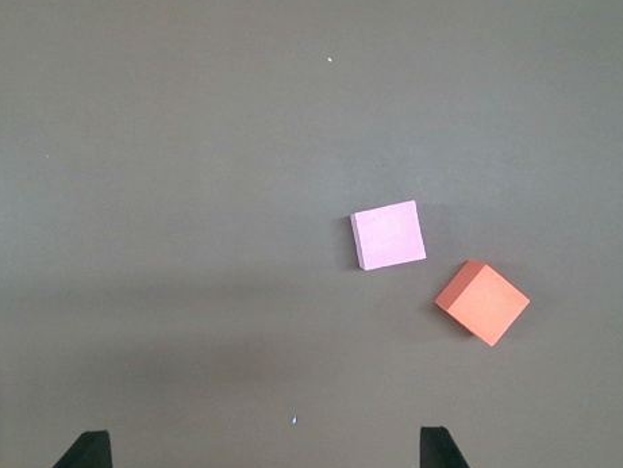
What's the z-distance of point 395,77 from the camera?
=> 588 mm
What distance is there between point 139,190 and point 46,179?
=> 110 mm
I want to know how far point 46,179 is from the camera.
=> 593 mm
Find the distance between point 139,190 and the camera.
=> 592 mm
